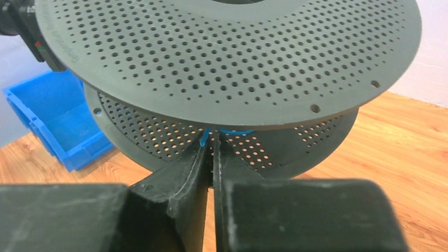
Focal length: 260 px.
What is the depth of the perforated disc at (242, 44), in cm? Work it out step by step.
Real span: about 15.9 cm
Edges: (48, 44), (418, 44)
Apparent span = 418 - 48 = 370 px
Distance = focal length * real span / apparent span = 260 * 15.9 / 370 = 11.2 cm
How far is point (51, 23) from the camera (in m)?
0.110
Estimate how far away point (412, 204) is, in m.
0.390
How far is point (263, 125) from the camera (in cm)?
9.0
